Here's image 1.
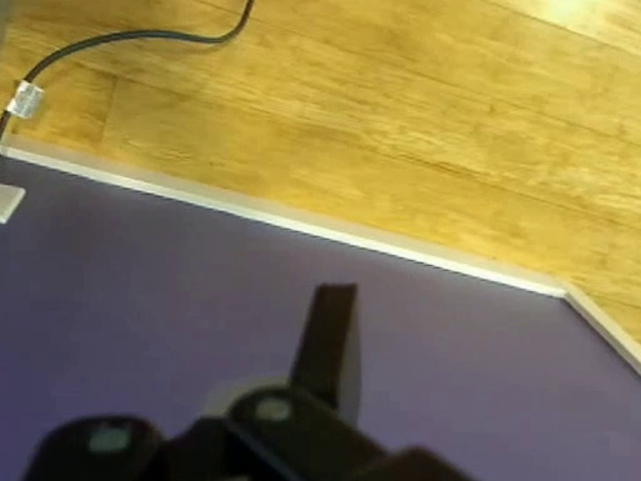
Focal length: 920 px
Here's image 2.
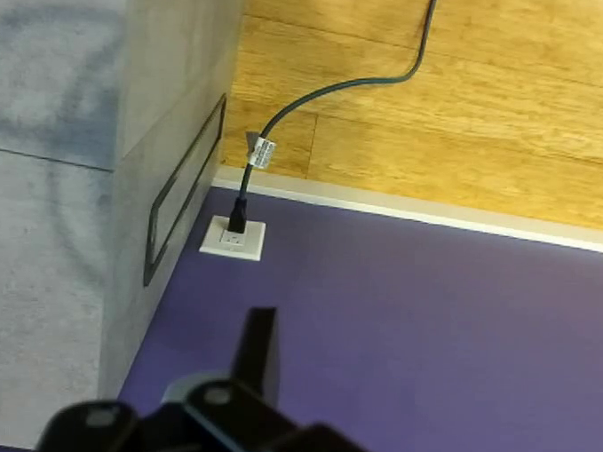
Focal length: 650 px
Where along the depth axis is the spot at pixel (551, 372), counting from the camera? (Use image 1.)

about 1.11 m

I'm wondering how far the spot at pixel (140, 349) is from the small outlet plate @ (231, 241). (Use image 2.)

about 0.29 m

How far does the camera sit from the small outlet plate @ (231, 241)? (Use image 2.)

about 0.89 m

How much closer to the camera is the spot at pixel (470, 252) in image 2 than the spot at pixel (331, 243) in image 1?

0.34 m

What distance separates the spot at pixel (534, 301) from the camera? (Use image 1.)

about 1.41 m

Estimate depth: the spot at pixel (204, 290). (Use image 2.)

about 0.76 m

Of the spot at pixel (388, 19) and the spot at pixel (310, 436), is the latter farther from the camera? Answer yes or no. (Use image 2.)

no

